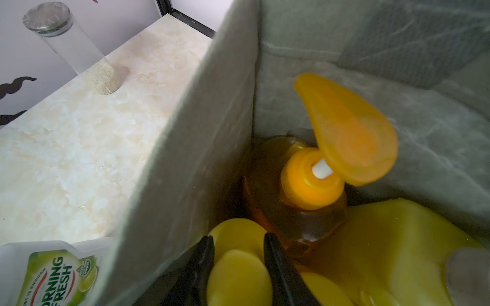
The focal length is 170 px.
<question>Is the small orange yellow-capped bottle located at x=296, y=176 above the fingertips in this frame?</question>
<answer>yes</answer>
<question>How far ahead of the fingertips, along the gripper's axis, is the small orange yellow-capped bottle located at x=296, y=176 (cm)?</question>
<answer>2.2 cm</answer>
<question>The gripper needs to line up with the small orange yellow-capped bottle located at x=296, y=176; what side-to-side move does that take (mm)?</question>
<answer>34 mm right</answer>
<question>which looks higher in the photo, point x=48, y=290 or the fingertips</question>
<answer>the fingertips</answer>
